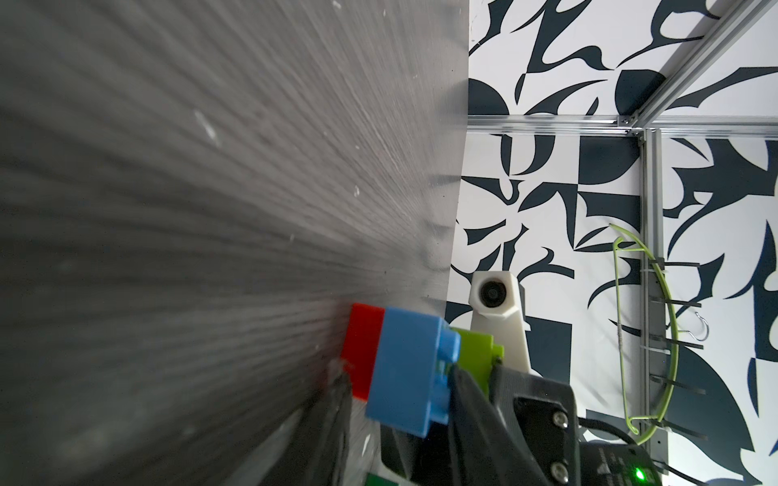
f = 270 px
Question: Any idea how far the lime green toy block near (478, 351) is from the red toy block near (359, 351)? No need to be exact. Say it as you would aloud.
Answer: six centimetres

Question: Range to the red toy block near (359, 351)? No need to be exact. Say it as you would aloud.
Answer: ten centimetres

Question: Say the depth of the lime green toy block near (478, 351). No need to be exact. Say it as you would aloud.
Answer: thirteen centimetres

